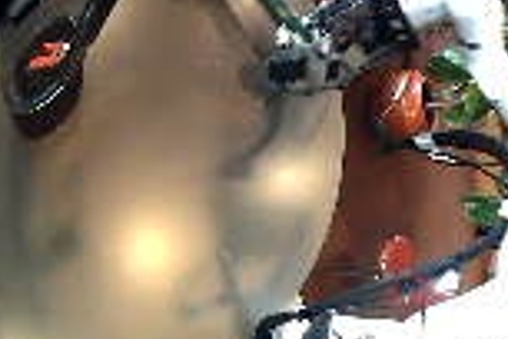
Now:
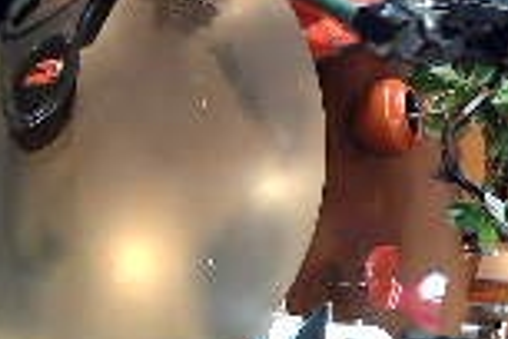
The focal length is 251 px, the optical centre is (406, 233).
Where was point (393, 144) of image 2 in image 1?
[409, 135]
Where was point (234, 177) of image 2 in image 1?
[246, 170]
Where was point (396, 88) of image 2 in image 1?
[414, 78]
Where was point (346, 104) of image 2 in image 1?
[363, 96]
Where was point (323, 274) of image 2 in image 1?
[340, 263]
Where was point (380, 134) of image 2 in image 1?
[396, 125]
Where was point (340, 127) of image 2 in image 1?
[357, 119]
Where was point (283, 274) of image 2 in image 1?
[297, 269]
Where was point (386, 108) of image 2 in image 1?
[403, 98]
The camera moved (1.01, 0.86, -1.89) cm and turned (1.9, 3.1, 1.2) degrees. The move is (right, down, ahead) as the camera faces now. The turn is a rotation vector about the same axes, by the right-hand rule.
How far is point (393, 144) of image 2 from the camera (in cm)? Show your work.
In image 1: (409, 135)
Lens distortion: small
Without the rotation = (409, 135) rotated by (-1.9, -3.1, -1.2) degrees = (394, 144)
Shift in x = 394 - 393 = 1 px, too small to triangulate
Depth by eye ≈ 191.8 cm
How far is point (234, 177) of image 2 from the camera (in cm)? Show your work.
In image 1: (246, 170)
Lens distortion: too large to triangulate
Depth by eye ≈ 38.4 cm
